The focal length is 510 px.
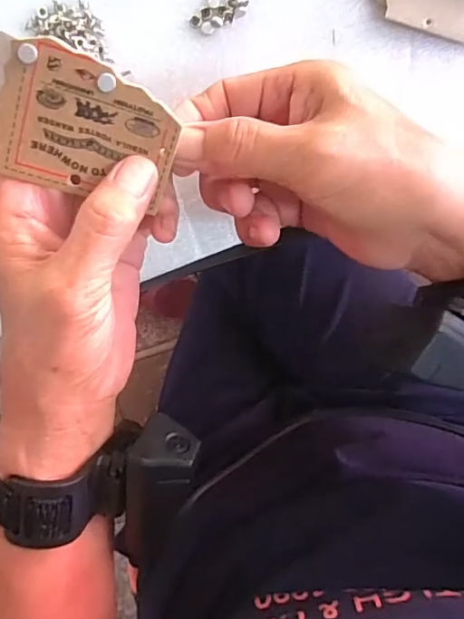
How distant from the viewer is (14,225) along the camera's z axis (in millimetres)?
197

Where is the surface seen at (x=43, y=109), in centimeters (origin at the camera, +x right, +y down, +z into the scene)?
(-7.4, -7.9, 18.8)

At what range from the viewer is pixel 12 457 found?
0.729 feet

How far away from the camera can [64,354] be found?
0.20 m

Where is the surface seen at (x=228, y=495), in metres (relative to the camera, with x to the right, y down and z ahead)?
(-0.004, 0.132, 0.382)

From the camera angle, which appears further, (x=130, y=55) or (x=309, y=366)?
(x=309, y=366)

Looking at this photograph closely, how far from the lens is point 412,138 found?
0.19 metres

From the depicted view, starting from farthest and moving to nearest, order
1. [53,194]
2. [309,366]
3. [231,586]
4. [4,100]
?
1. [309,366]
2. [231,586]
3. [53,194]
4. [4,100]

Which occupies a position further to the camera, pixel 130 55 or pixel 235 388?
pixel 235 388

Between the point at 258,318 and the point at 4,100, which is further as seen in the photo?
the point at 258,318

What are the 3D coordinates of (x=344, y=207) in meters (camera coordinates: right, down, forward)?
(0.043, -0.040, 0.194)

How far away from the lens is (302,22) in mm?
266

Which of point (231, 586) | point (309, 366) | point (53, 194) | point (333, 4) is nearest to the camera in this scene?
point (53, 194)

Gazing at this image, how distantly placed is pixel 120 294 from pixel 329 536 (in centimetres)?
19.6

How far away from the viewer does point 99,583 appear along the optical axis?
0.27 m

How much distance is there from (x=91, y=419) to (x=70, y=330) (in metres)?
0.06

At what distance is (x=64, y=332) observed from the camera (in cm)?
19.2

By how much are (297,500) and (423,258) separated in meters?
0.20

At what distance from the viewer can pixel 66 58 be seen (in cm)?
18.1

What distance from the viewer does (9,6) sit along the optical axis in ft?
0.88

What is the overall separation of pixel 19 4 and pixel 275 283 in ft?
0.92

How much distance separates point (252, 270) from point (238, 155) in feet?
0.84

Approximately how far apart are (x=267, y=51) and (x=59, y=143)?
0.448 ft
